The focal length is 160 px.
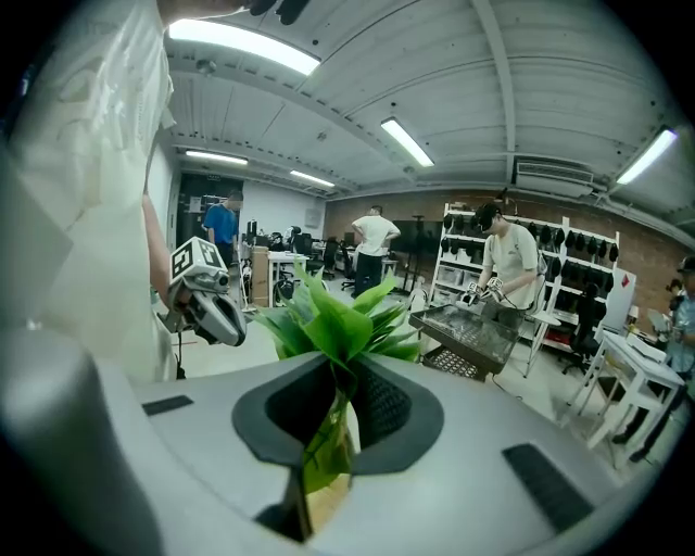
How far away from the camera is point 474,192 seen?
8.675 ft

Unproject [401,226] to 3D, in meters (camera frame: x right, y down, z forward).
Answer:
(1.292, -1.072, 3.644)

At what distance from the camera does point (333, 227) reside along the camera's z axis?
5.774 m

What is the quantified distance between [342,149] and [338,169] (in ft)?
3.461

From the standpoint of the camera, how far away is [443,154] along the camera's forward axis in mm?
2311

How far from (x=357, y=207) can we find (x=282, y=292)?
3802 mm

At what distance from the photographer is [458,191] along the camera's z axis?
9.425 feet

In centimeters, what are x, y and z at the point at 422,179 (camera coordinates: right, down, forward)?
(180.5, -217.0, 333.9)

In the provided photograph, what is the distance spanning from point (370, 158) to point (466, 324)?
3.460m

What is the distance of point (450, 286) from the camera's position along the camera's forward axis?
258.8cm

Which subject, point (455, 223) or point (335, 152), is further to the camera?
point (335, 152)

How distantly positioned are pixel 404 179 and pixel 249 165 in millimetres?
3927

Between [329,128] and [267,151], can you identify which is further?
[267,151]

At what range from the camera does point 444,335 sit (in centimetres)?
80.1

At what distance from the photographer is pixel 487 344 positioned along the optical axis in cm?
69.3

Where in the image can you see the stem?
(330, 434)

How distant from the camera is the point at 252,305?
2.039 metres

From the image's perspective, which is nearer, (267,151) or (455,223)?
(455,223)
